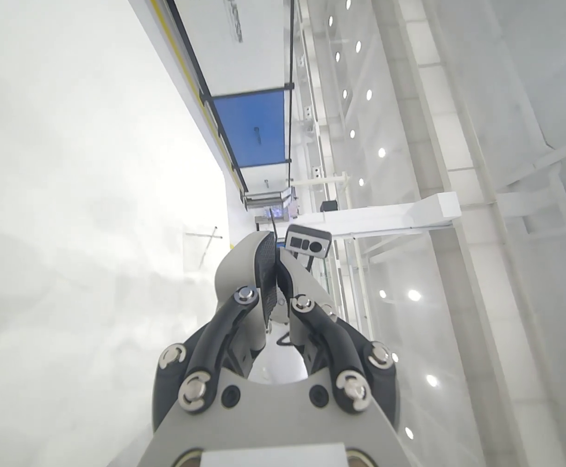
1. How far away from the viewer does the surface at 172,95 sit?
0.42 m.
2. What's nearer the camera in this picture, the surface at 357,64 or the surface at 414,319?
The surface at 414,319.
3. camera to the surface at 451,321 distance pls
3.09 m.
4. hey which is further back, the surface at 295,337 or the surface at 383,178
The surface at 383,178.
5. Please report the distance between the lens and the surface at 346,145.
5.24 m.
